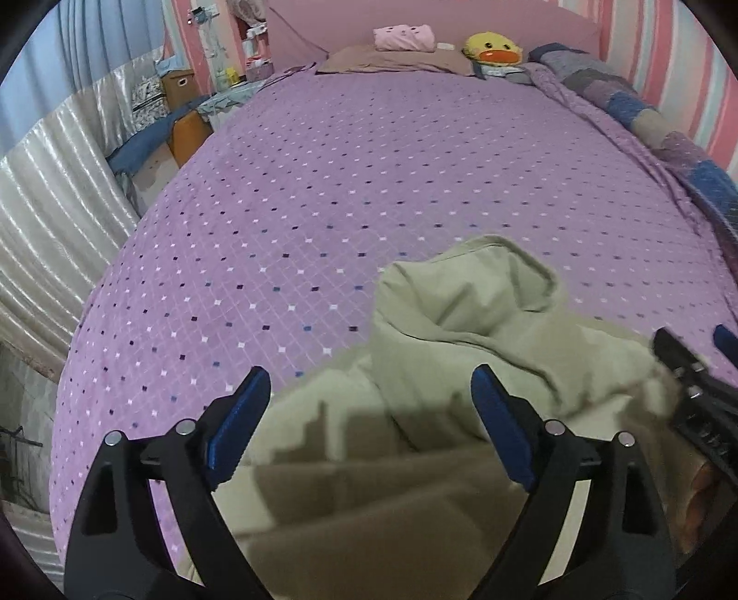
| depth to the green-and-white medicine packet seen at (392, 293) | not in view |
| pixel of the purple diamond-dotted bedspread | (322, 194) |
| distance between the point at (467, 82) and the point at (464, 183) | 90.0 centimeters |
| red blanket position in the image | not in the image |
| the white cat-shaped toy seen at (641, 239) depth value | not in this picture |
